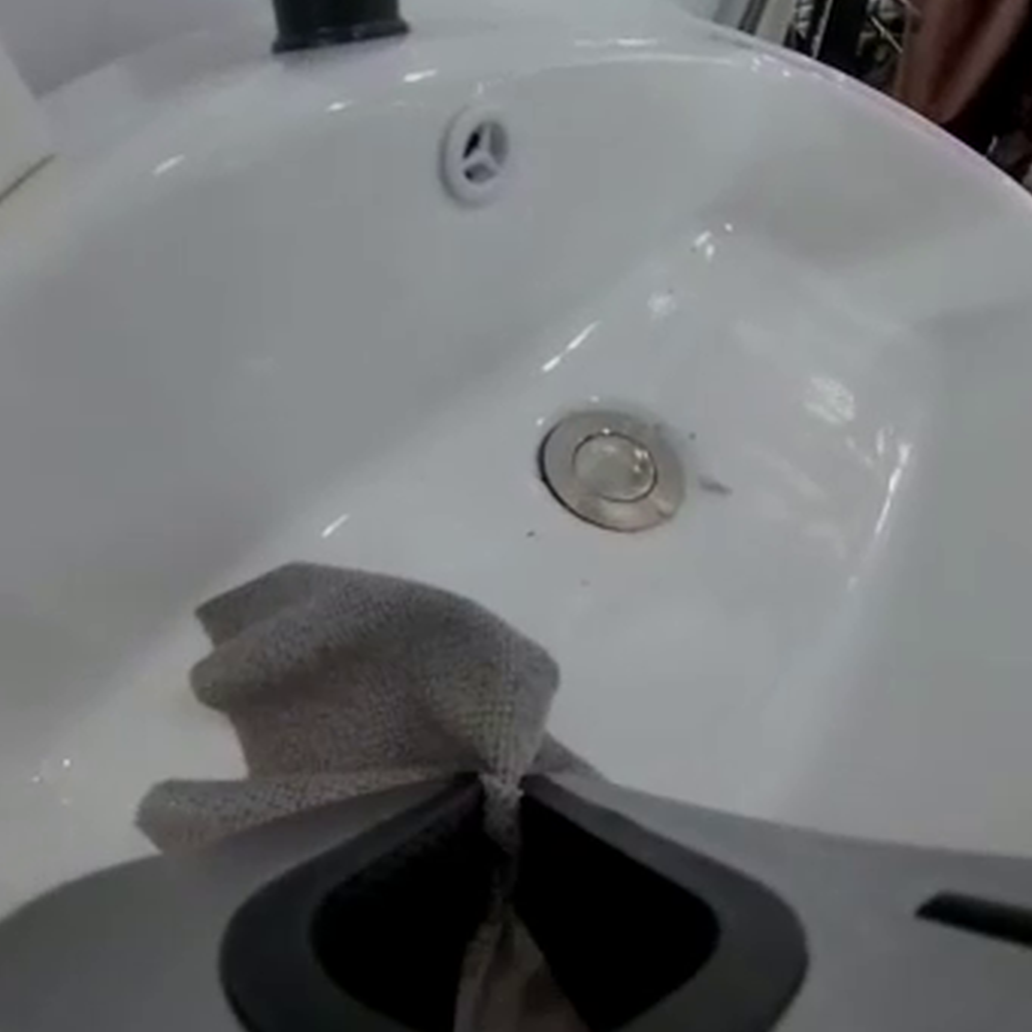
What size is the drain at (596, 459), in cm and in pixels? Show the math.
True span ~ 6.0 cm
Opposite edges: (549, 436), (679, 501)
Apparent span = sqrt((679 - 549)**2 + (501 - 436)**2) = 145 px
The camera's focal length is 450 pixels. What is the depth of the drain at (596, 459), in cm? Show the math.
Distance from the camera = focal length * true span / apparent span = 450 * 6.0 / 145 = 18.6 cm
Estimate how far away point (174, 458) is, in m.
0.105
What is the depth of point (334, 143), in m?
0.085
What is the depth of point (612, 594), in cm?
16.0
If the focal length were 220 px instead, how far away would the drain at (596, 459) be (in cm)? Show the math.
Distance from the camera = focal length * true span / apparent span = 220 * 6.0 / 145 = 9.1 cm
